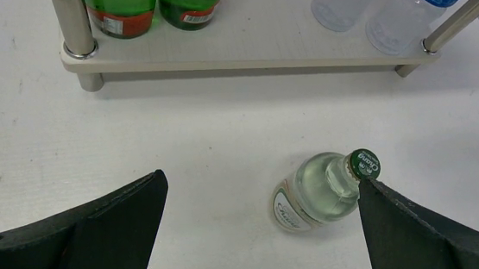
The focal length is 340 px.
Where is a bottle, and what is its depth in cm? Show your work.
Pixel: (319, 193)
Endpoints: (315, 155), (336, 220)
Size in the image = sqrt((336 - 315)^2 + (220 - 155)^2) = 68 px
Physical size: about 6.1 cm
Distance from the camera = focal length * physical size / size in the image = 340 * 6.1 / 68 = 30.5 cm
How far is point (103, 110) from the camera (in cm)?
37.9
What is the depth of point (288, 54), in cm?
41.3
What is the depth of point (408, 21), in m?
0.42
